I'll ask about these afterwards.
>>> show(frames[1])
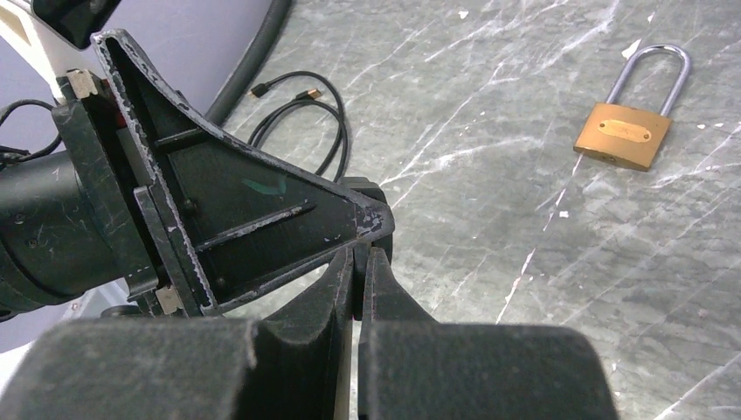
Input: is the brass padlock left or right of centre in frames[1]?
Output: right
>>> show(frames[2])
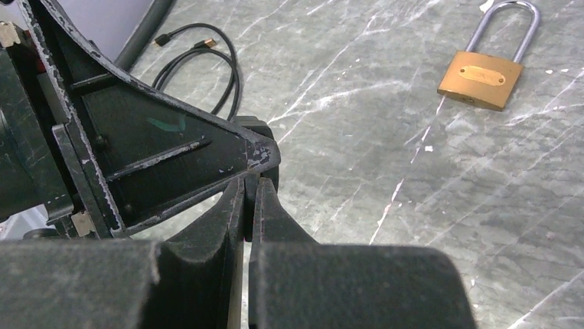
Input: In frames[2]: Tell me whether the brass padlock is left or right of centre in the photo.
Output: right
